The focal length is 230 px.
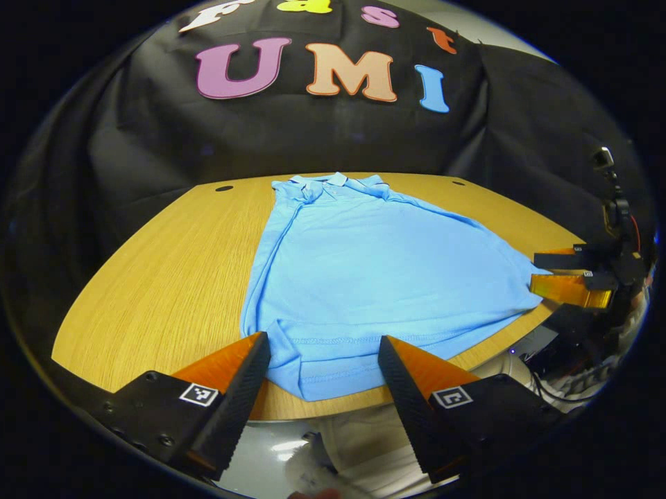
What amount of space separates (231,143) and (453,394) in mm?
773

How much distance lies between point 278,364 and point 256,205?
1.197 feet

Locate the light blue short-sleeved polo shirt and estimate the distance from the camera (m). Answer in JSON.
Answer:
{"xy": [368, 277], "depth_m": 0.221}

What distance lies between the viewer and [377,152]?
0.72 meters

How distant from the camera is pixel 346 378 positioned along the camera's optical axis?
0.12 m

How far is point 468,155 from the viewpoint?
2.539ft

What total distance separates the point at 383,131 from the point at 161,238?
76.0cm

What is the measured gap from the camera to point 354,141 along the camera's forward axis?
2.219ft

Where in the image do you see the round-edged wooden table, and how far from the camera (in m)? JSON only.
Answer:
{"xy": [174, 277], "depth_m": 0.208}

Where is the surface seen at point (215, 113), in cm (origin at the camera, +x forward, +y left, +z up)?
(49.4, 36.0, 48.7)

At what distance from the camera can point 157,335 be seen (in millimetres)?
134

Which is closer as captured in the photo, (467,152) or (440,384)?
(440,384)

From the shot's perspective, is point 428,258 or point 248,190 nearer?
point 428,258

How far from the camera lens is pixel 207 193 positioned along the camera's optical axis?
51.7 centimetres

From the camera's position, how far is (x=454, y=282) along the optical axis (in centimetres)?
20.9

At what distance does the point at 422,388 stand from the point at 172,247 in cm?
34.8

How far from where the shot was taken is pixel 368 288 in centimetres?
20.6

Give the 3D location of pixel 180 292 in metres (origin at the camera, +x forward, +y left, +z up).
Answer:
(0.188, 0.159, -0.050)

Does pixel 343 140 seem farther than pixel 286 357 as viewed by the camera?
Yes
